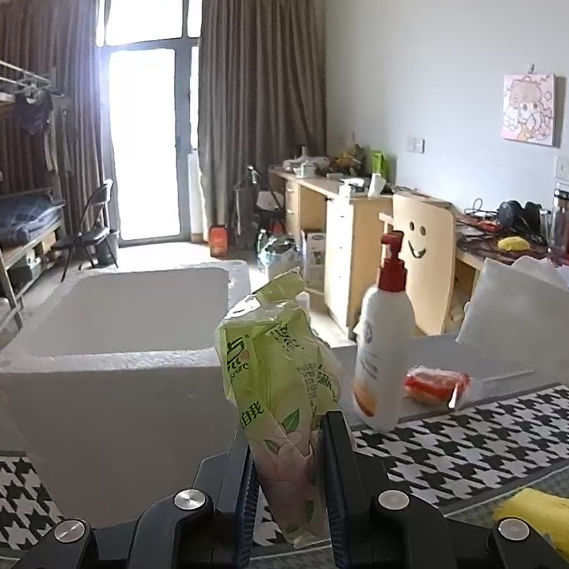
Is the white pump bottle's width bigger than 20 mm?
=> Yes.
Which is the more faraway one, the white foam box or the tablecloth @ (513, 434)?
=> The tablecloth.
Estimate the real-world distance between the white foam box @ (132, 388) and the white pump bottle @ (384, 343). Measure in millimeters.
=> ~230 mm.
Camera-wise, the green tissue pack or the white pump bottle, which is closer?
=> The green tissue pack.
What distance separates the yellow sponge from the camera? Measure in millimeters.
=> ~222 mm.
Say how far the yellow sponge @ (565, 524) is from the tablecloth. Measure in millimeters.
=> ~166 mm.
